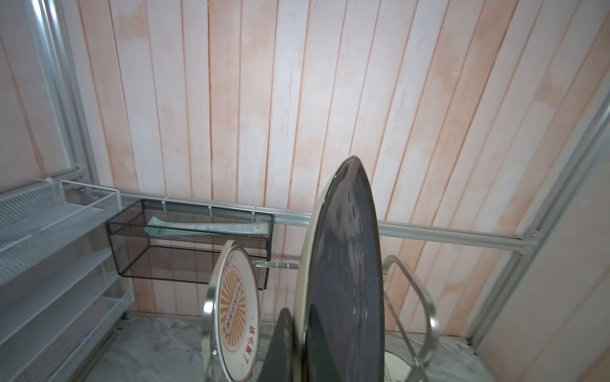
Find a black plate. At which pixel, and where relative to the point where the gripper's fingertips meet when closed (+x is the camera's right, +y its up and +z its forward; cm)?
[349, 264], offset (4.1, 0.2, 7.2)

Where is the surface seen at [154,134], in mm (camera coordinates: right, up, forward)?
(-347, 140, 514)

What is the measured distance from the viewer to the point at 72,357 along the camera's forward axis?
422mm

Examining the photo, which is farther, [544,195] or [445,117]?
[544,195]

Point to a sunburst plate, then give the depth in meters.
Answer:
(234,314), 0.330 meters

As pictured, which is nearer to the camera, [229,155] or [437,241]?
[229,155]

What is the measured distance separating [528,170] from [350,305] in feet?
2.334

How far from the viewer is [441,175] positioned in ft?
1.879

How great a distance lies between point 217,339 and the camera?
261 millimetres

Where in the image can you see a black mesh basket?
(191,244)

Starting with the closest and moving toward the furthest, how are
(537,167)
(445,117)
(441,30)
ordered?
(441,30) → (445,117) → (537,167)

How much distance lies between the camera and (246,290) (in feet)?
1.264

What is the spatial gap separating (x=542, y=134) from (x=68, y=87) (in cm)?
110.0

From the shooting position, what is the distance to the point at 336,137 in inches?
21.06

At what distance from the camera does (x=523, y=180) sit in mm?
576

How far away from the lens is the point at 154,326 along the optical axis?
646mm

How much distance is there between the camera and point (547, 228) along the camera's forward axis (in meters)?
0.583

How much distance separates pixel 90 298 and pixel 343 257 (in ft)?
1.835

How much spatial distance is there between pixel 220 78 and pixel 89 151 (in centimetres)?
35.0

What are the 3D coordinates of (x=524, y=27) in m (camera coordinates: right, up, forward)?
(0.486, 0.341, 0.461)
